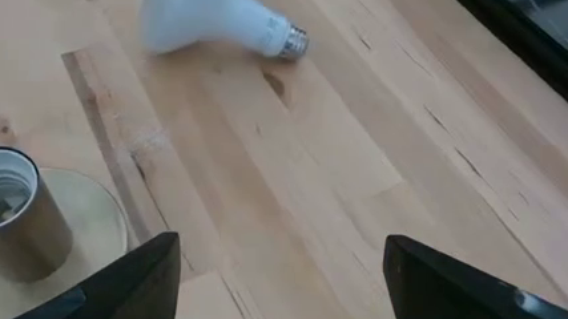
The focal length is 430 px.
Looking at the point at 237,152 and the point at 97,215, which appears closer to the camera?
the point at 97,215

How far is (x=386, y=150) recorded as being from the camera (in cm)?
31.2

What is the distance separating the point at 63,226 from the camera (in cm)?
21.1

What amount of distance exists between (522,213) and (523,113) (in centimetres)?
9.7

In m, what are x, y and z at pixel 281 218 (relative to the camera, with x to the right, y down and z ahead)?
(-0.002, 0.036, 0.264)

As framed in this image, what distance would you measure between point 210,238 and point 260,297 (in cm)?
4.4

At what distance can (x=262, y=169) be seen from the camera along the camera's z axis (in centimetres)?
28.2

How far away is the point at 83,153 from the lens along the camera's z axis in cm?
26.1

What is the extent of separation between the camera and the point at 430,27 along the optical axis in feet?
1.324

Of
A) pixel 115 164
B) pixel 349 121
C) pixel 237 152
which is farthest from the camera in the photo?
pixel 349 121

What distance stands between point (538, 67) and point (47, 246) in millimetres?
412

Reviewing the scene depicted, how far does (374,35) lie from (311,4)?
0.201ft

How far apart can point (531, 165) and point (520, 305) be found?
29.6 cm

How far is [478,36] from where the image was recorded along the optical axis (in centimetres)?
40.9

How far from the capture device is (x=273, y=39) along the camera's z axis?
31.9cm

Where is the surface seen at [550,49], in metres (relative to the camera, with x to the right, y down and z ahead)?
(0.230, -0.095, 0.400)

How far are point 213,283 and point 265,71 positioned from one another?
0.560ft

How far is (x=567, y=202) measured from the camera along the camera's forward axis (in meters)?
0.317

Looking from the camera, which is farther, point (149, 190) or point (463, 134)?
point (463, 134)

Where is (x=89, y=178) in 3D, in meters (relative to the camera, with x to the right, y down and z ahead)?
(-0.119, 0.012, 0.253)

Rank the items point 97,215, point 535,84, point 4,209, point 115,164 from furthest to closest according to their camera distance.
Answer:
point 535,84 > point 115,164 > point 97,215 > point 4,209

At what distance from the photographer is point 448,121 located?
340 mm

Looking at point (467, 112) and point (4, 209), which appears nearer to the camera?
point (4, 209)
